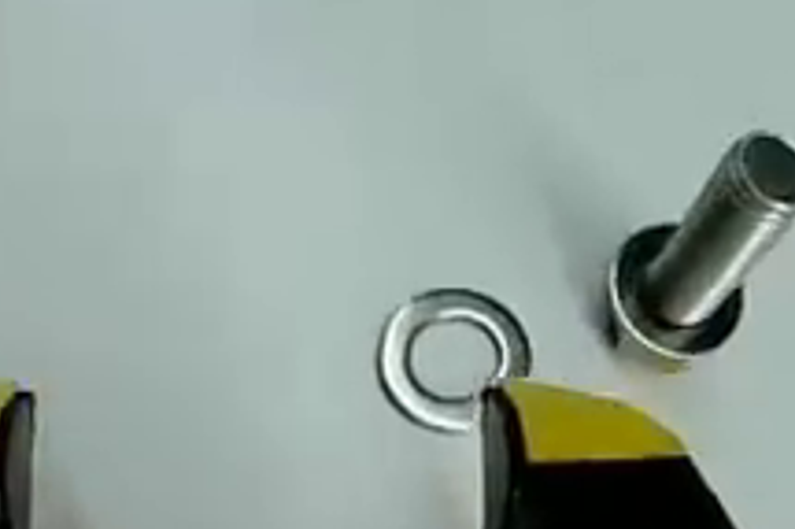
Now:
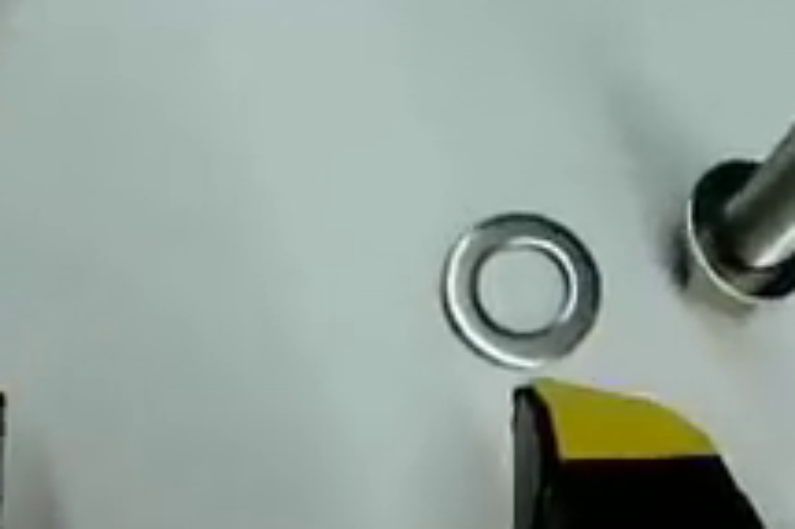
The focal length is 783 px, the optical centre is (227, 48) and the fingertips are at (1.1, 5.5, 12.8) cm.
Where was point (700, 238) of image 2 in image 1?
[625, 301]
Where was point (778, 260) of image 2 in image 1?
[704, 316]
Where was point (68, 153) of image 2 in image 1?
[21, 247]
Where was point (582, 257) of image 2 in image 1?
[511, 325]
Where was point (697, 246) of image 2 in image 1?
[622, 309]
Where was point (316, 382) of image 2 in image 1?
[263, 451]
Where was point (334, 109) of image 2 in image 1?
[270, 197]
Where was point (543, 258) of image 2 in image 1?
[474, 328]
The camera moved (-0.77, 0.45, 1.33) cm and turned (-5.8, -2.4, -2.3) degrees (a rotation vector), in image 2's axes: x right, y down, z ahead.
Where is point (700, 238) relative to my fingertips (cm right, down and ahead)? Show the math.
In image 1: (625, 301)
Lens distortion: too large to triangulate
Depth ≈ 14.6 cm
Right of the camera ≈ 10.4 cm
Down from the camera ≈ 4.2 cm
From the fingertips = (right, down, depth) − fingertips = (10.4, 4.2, 14.6) − (1.1, 5.5, 12.8) = (9.3, -1.3, 1.8) cm
Between the fingers? no
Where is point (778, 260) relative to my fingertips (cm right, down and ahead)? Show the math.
In image 1: (704, 316)
Lens distortion: too large to triangulate
Depth ≈ 13.4 cm
Right of the camera ≈ 11.9 cm
Down from the camera ≈ 4.6 cm
From the fingertips = (right, down, depth) − fingertips = (11.9, 4.6, 13.4) − (1.1, 5.5, 12.8) = (10.8, -0.9, 0.6) cm
Between the fingers? no
